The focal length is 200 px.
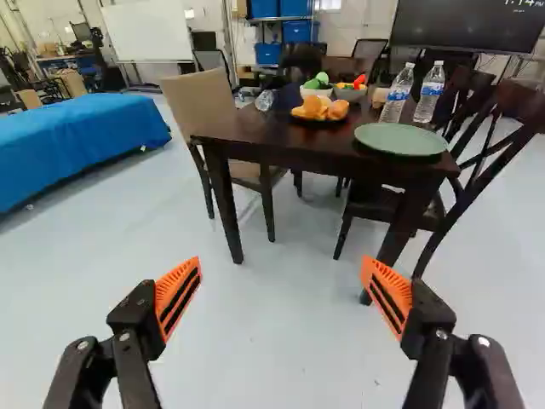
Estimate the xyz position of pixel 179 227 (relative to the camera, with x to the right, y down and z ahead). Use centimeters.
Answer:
(-66.2, 9.4, 131.0)

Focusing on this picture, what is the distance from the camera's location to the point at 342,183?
1.572 metres

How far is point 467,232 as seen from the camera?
125.5 centimetres

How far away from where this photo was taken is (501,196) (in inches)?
61.10

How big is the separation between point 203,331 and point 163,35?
5113mm

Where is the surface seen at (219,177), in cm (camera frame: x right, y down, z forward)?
(-22.6, -13.0, 73.6)

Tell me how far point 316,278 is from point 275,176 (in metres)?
0.546

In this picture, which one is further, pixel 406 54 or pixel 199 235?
pixel 406 54

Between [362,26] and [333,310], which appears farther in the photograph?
[362,26]

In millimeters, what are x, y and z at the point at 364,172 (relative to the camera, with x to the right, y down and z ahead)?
(227, -112, 553)

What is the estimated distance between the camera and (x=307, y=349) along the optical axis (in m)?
0.789

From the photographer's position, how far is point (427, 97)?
69.3 cm

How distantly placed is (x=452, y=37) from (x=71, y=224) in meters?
4.611

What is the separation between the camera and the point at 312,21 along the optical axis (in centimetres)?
287.2

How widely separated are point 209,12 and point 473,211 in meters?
5.074

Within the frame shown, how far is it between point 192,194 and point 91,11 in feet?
18.899

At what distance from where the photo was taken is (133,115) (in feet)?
6.140

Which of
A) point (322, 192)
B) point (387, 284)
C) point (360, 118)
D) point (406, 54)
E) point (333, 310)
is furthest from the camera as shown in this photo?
point (406, 54)

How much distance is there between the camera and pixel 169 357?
0.775 m

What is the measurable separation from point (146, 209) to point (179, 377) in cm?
113.9

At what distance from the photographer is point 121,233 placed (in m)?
1.271

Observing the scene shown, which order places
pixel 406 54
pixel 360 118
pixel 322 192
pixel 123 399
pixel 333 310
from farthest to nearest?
1. pixel 406 54
2. pixel 322 192
3. pixel 333 310
4. pixel 360 118
5. pixel 123 399
